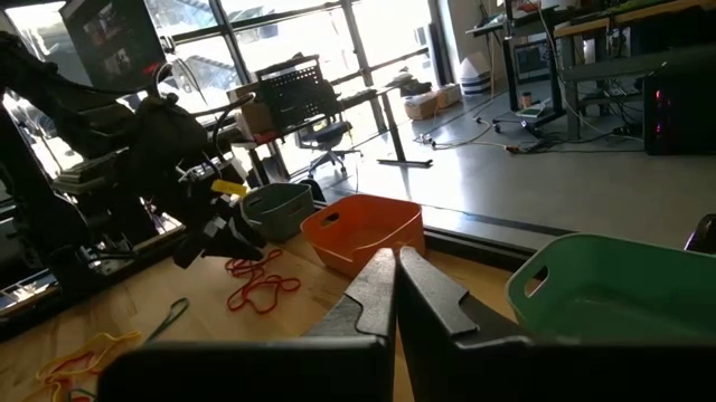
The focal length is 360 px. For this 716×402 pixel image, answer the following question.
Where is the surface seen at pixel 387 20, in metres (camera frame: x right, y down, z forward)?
(0.289, -2.343, 4.649)

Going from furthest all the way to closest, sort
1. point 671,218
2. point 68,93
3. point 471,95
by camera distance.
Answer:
point 471,95 → point 671,218 → point 68,93

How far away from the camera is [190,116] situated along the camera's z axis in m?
0.424

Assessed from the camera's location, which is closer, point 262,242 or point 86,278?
point 262,242

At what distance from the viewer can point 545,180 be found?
2.402 metres

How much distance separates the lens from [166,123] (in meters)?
0.393

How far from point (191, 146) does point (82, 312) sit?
398 mm

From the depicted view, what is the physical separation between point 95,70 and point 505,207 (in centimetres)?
209.6

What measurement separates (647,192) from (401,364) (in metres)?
2.215

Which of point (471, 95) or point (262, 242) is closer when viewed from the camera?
point (262, 242)

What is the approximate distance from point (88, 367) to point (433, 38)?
17.537 feet

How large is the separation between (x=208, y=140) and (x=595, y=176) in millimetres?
2440

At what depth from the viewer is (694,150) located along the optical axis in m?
2.151

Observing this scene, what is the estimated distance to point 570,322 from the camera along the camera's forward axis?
0.906 ft

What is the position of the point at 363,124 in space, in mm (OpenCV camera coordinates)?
(-26, -922, 4309)

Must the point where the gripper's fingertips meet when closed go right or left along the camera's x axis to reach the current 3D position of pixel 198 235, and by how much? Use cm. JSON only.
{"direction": "left", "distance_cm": 19.7}

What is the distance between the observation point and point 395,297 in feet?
0.240

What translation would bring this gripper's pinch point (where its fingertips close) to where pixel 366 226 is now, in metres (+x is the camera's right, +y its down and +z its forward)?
(-0.009, 0.016, 0.407)

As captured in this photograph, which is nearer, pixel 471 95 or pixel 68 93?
pixel 68 93

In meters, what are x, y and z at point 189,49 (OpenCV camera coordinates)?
(-1.634, -1.418, 3.338)

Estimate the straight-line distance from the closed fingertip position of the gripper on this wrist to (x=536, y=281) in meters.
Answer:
0.222

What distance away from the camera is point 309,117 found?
2.476m

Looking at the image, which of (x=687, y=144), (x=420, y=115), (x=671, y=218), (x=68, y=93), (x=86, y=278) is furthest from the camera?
(x=420, y=115)

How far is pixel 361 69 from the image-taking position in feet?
14.876

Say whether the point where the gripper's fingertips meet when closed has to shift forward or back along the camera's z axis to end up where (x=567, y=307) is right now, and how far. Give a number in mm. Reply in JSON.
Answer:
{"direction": "forward", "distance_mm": 178}

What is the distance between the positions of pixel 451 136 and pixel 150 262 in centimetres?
356.1

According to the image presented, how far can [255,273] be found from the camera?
0.519m
